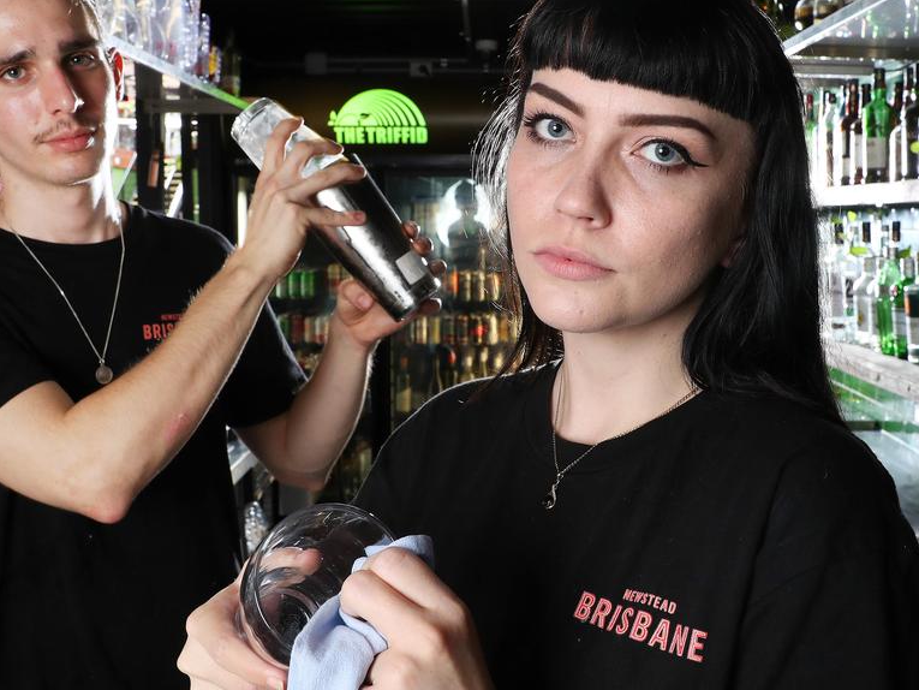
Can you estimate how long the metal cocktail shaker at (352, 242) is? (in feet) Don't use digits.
one foot
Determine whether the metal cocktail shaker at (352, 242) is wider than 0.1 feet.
yes
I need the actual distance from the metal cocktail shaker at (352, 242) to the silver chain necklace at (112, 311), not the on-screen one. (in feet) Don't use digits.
one foot
